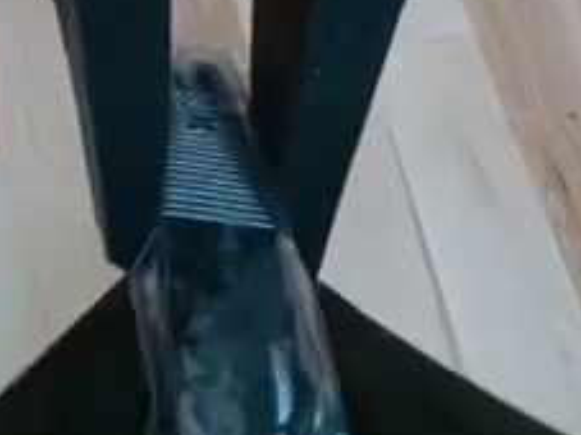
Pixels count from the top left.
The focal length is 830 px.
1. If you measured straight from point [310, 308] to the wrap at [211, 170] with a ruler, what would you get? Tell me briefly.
Straight-line distance, point [310, 308] to the wrap at [211, 170]: 2.1 cm.
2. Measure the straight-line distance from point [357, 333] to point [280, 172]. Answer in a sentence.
Taking depth into account, point [357, 333] and point [280, 172] are 2.0 cm apart.
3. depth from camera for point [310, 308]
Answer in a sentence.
Point [310, 308] has a depth from the camera of 8.4 cm.
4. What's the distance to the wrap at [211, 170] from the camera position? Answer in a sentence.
The distance from the camera to the wrap at [211, 170] is 9.5 cm.
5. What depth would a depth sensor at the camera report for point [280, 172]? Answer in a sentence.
Point [280, 172] sits 9.4 cm from the camera.
